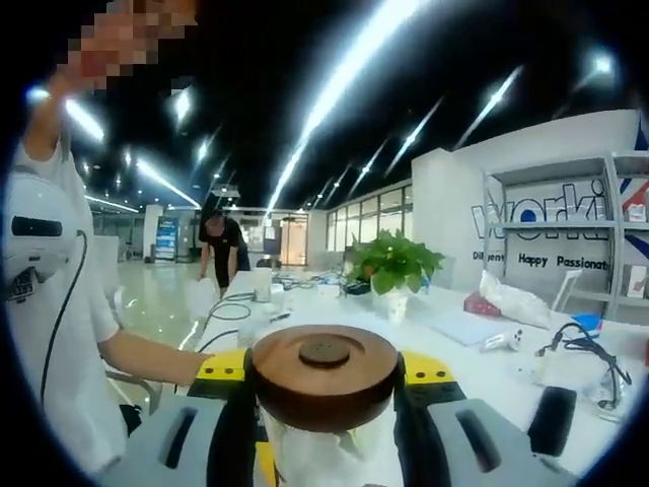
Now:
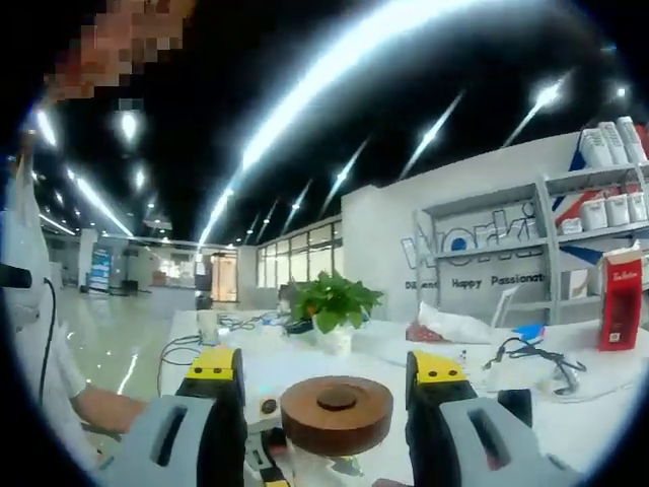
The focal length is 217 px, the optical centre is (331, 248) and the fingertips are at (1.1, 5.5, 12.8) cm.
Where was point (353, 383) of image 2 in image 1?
[350, 334]
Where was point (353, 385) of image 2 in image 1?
[348, 335]
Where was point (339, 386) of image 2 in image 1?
[329, 336]
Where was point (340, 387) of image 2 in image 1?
[330, 337]
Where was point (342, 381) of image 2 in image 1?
[336, 332]
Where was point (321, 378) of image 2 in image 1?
[314, 327]
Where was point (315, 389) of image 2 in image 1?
[298, 338]
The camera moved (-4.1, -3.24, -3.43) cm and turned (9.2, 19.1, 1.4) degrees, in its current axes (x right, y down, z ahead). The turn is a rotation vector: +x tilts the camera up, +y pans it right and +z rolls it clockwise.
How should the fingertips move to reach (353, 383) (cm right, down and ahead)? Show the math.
In image 1: (350, 334)
Lens distortion: large, but it mostly cancels out here
Corrected for the turn = (350, 334) rotated by (-9.2, -19.1, -1.4) degrees = (278, 381)
Shift in x = 278 - 353 = -75 px
Pixels from centre = 278 - 331 = -53 px
Depth = (focal length * move right - pixels from centre * move ahead) / shift = (217 * (-4.1) - (-53) * (-3.43)) / (-75) = (-889.7 - 181.79) / (-75) = -1071.49 / (-75) = 14.3 cm
Right of the camera: about 1.7 cm
Down from the camera: about 10.4 cm
From the fingertips = (right, down, depth) - fingertips = (1.7, 10.4, 14.3) - (1.1, 5.5, 12.8) = (0.6, 4.9, 1.5) cm
Between the fingers? no
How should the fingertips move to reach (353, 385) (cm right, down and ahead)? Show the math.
In image 1: (348, 335)
Lens distortion: large, but it mostly cancels out here
Corrected for the turn = (348, 335) rotated by (-9.2, -19.1, -1.4) degrees = (275, 383)
Shift in x = 275 - 353 = -78 px
Pixels from centre = 275 - 331 = -56 px
Depth = (focal length * move right - pixels from centre * move ahead) / shift = (217 * (-4.1) - (-56) * (-3.43)) / (-78) = (-889.7 - 192.08) / (-78) = -1081.78 / (-78) = 13.9 cm
Right of the camera: about 1.6 cm
Down from the camera: about 10.3 cm
From the fingertips = (right, down, depth) - fingertips = (1.6, 10.3, 13.9) - (1.1, 5.5, 12.8) = (0.5, 4.8, 1.1) cm
Between the fingers? no
